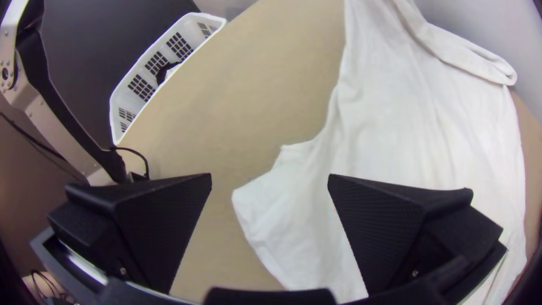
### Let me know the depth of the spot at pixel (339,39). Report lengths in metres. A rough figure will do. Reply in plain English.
About 0.34 meters.

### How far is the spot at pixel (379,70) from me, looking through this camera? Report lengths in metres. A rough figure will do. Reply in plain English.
About 0.28 meters from the camera.

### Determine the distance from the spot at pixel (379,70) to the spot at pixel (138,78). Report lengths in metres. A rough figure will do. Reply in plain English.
My estimate is 0.93 meters.

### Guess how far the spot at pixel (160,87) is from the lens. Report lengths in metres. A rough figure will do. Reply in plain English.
0.49 meters from the camera.

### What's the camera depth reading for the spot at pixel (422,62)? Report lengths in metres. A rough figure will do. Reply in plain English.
0.26 meters, roughly.

